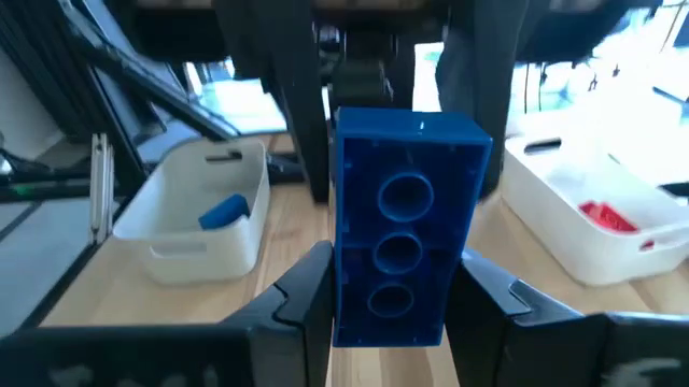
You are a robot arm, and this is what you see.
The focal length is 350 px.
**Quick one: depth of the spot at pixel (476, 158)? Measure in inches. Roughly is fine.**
Estimated at 3 in.

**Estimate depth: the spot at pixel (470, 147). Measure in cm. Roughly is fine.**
7 cm or so.

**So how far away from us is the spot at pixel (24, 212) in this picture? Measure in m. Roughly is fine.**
1.67 m.

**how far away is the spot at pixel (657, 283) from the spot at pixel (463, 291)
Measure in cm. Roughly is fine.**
Roughly 41 cm in a straight line.

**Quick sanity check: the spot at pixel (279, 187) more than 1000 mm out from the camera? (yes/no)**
no

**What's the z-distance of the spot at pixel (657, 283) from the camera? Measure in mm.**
358 mm or so.

